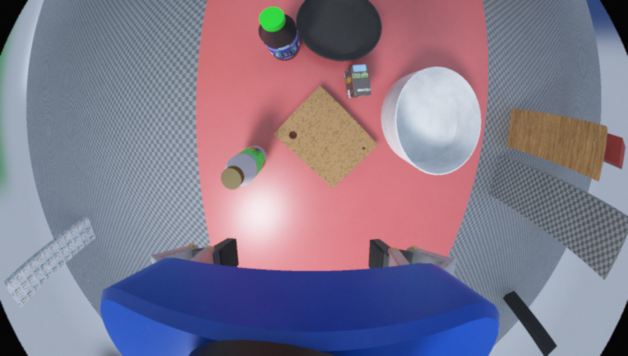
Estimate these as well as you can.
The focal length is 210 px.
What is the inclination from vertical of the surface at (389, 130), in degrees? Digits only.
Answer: 1
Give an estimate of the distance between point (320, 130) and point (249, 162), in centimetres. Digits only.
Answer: 13.4
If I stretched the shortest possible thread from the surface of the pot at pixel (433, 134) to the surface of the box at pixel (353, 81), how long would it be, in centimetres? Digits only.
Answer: 4.0
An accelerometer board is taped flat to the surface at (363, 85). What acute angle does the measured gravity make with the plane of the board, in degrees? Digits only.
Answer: 90
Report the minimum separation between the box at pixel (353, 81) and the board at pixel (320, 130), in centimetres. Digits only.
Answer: 1.9
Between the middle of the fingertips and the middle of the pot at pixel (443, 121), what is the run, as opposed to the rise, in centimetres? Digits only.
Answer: 24.5
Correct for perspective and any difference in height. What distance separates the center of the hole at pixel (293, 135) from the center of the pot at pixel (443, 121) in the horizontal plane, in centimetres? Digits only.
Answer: 24.9
